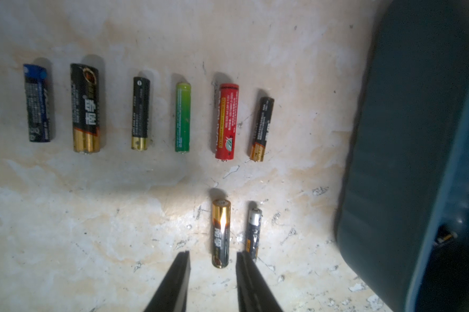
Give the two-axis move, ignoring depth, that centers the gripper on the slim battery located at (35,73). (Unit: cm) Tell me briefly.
You'd go 10.5 cm left and 8.3 cm up.
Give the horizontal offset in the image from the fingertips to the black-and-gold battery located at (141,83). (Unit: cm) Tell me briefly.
I'd say 4.7 cm left.
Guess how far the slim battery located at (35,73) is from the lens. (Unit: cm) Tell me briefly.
I'd estimate 10.2 cm.
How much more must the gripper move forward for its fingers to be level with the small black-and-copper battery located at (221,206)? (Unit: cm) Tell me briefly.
Roughly 3.9 cm.
